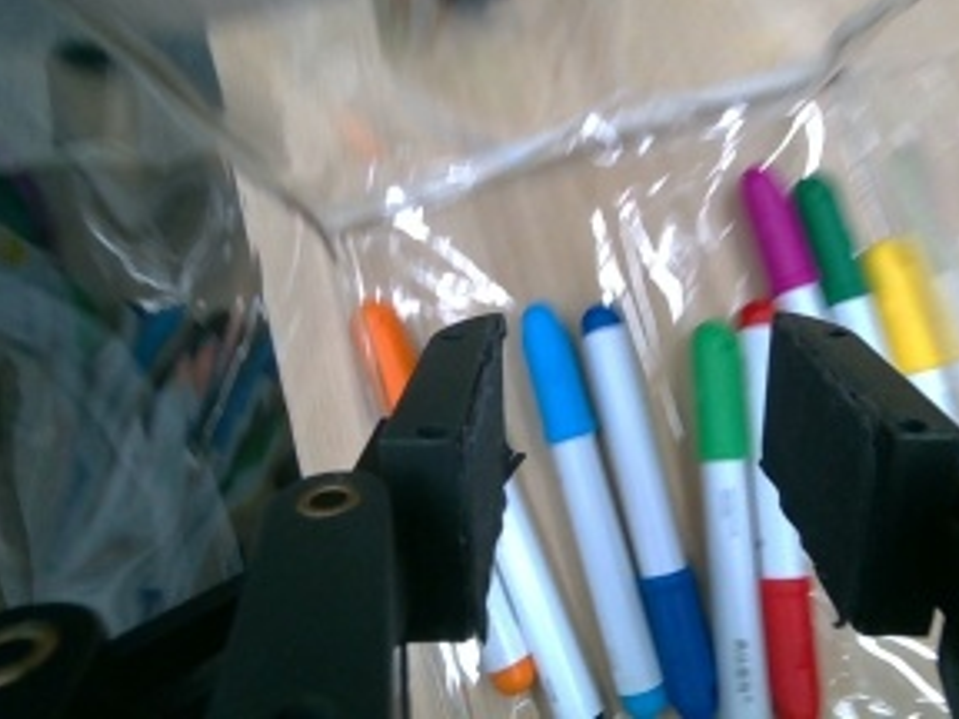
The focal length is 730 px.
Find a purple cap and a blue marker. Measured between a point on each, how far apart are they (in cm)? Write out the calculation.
Purple cap: pixel (784, 247), depth ≈ 24.4 cm
Blue marker: pixel (614, 371), depth ≈ 23.8 cm
Gap across the image ≈ 7.1 cm
Depth gap = 24.4 - 23.8 = 0.6 cm
Distance = sqrt(gap across the image^2 + depth gap^2) = sqrt(7.1^2 + 0.6^2) = 7.1 cm
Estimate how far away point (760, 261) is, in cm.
25.7
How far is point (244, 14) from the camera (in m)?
0.109
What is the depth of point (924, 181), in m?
0.264
